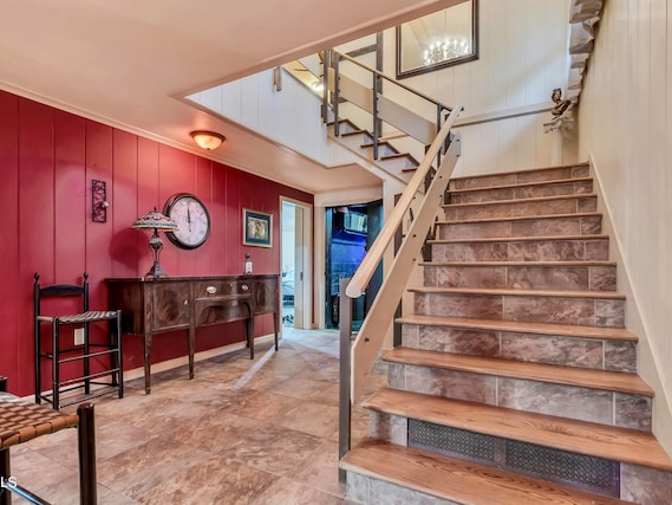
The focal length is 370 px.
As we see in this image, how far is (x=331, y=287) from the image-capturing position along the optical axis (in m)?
5.77

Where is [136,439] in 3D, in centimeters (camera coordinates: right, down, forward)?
(-112, 105, 207)

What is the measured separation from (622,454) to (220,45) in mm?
2559

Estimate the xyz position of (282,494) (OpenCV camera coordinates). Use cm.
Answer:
(-23, 103, 158)

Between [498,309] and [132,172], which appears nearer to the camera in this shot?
[498,309]

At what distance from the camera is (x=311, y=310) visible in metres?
5.75

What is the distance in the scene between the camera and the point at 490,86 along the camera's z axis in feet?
14.8

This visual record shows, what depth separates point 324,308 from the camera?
18.8 ft

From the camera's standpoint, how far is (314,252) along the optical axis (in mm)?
5689

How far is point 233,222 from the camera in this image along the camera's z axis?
4.31 metres

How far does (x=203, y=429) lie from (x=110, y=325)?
1.43 metres

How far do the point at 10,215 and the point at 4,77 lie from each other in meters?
0.88

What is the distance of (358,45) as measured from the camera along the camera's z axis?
542 centimetres

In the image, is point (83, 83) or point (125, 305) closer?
point (83, 83)

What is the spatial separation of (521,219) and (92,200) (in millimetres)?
3296

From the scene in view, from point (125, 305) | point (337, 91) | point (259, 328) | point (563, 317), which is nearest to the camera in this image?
point (563, 317)

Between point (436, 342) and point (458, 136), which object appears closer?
point (436, 342)

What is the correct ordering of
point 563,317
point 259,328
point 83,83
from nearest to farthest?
point 563,317 < point 83,83 < point 259,328

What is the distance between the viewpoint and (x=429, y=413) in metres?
1.61

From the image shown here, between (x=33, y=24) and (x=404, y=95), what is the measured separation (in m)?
4.17

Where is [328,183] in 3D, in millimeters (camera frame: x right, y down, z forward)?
(-102, -960, 5183)

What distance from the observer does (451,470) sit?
1.48m

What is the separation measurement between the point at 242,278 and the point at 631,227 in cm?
313
